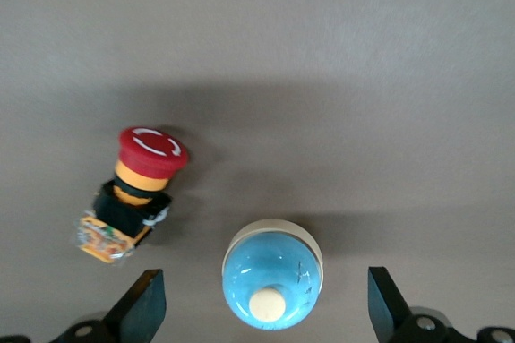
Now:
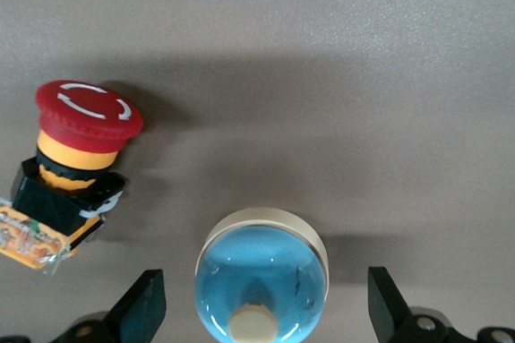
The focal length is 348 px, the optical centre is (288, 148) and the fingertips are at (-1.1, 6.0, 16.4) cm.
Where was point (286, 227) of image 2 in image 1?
[291, 234]
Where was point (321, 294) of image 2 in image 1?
[317, 282]
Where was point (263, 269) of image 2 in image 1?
[274, 264]
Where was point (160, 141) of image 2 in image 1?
[198, 169]
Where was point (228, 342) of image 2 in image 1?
[248, 319]
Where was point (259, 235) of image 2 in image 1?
[271, 239]
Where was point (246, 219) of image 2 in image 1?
[261, 228]
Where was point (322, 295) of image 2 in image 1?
[318, 282]
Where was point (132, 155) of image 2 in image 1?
[176, 179]
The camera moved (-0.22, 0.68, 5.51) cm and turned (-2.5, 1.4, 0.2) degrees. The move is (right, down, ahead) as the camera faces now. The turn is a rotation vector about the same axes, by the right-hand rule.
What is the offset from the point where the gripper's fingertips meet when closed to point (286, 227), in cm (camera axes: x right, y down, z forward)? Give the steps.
Match in image 1: (291, 234)
Lens distortion: small
With the camera's turn undone = (291, 234) rotated by (2.5, -1.4, -0.2) degrees = (283, 218)
Parallax in y = 218 - 227 = -9 px, too small to triangulate
Estimated depth ≈ 15.7 cm
Right of the camera = (x - centre x) × depth / focal length = (286 - 288) × 15.7 / 348 = -0.1 cm
Down from the camera = (y - centre y) × depth / focal length = (227 - 148) × 15.7 / 348 = 3.6 cm
From the fingertips = (right, down, depth) - fingertips = (-0.1, 3.6, 15.7) - (-1.1, 6.0, 16.4) = (1.0, -2.4, -0.7) cm
If I closed now, would that point be between the fingertips? no
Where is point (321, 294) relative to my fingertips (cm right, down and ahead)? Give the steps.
Match in image 1: (317, 282)
Lens distortion: small
With the camera's turn undone = (317, 282) rotated by (2.5, -1.4, -0.2) degrees = (309, 265)
Parallax in y = 265 - 294 = -29 px
Pixels from centre = 265 - 148 = 117 px
Depth = (focal length × move down - pixels from centre × move ahead) / parallax = (348 × 0.68 - 117 × 5.51) / (-29) = (236.64 - 644.67) / (-29) = -408.03 / (-29) = 14.1 cm
Right of the camera = (x - centre x) × depth / focal length = (321 - 288) × 14.1 / 348 = 1.3 cm
Down from the camera = (y - centre y) × depth / focal length = (294 - 148) × 14.1 / 348 = 5.9 cm
From the fingertips = (right, down, depth) - fingertips = (1.3, 5.9, 14.1) - (-1.1, 6.0, 16.4) = (2.4, -0.1, -2.3) cm
If I closed now, would that point be between the fingertips? maybe
